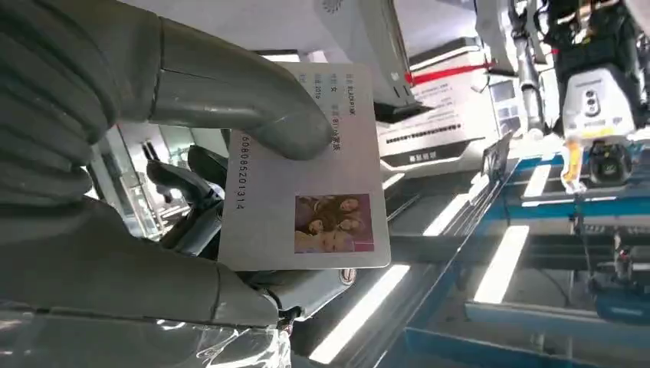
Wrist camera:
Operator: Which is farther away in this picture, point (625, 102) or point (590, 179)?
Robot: Point (590, 179)
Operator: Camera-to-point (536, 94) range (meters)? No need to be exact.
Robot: Approx. 1.9 meters
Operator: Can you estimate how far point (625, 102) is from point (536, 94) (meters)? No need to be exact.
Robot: Approx. 0.4 meters
